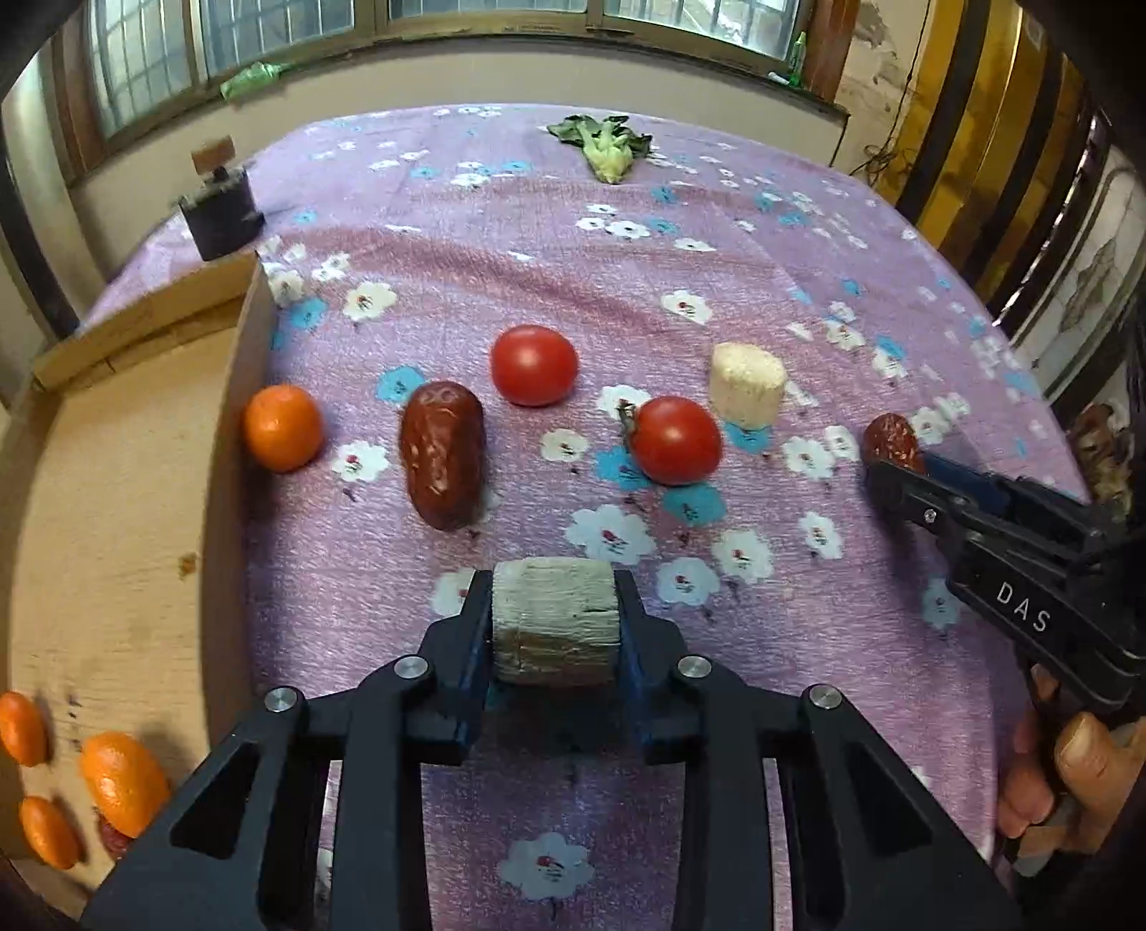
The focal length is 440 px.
The pale cylindrical chunk at (x=555, y=606) measures 29 mm across.
Between the green leafy vegetable at (x=610, y=143) and the pale cylindrical chunk at (x=555, y=606), the nearer to the camera turns out to be the pale cylindrical chunk.
